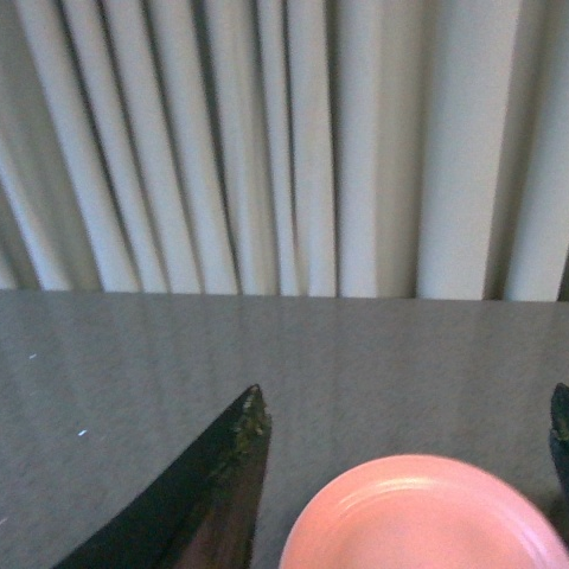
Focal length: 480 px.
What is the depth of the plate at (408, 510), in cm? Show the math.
Real size ~ 17.1 cm
Edges: (302, 512), (539, 512)
Size in pixels = 539 - 302 = 237 px
Distance from the camera = focal length * real size / size in pixels = 480 * 17.1 / 237 = 34.6 cm
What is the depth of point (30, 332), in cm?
58.1
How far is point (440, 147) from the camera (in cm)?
57.5
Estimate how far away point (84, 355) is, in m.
0.55
